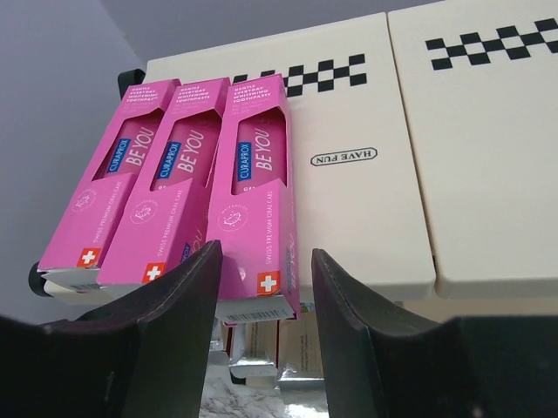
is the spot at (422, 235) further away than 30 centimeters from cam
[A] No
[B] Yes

A

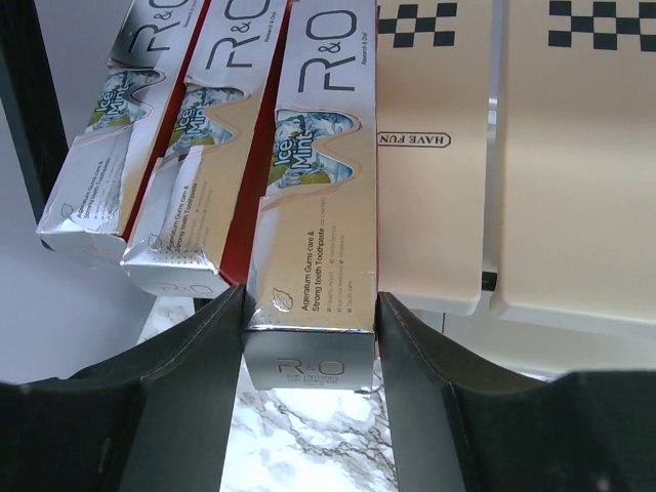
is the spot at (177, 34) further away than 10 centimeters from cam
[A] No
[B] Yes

B

